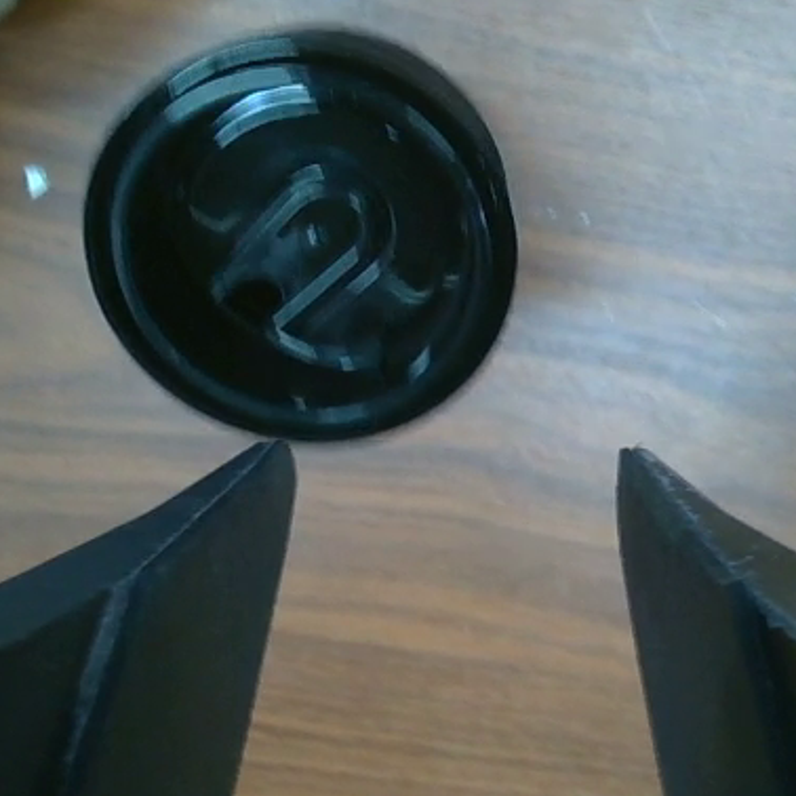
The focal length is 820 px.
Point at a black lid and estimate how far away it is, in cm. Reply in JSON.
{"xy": [300, 260], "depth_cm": 18.7}
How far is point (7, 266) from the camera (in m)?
0.245
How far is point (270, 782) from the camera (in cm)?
29.6
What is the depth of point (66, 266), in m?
0.245
